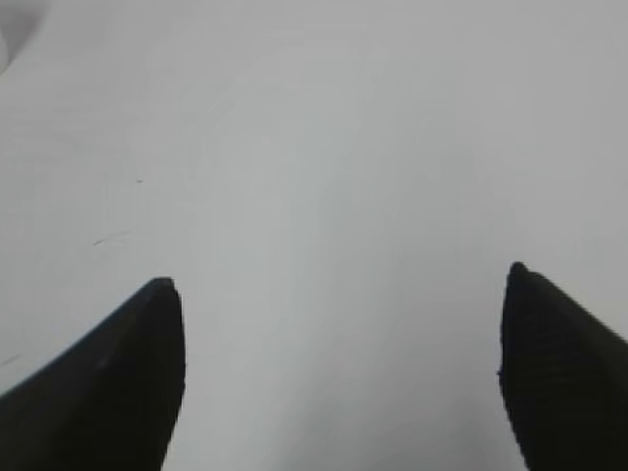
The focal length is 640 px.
Query: Less than 70 centimeters from the camera: is that where pixel column 360, row 190 is?
Result: yes
Query: Check which of pixel column 123, row 121 and pixel column 453, row 404 is farther from the camera. Answer in a sentence.
Result: Pixel column 123, row 121 is further away.
Query: Give me the range from the camera to pixel column 21, row 73. (Unit: cm) Tell me briefly.
Result: Around 47.5 centimeters.
Query: Camera-to-pixel column 37, row 350 range, in cm? Tell me briefly.
Result: Somewhere near 37.0 centimeters.
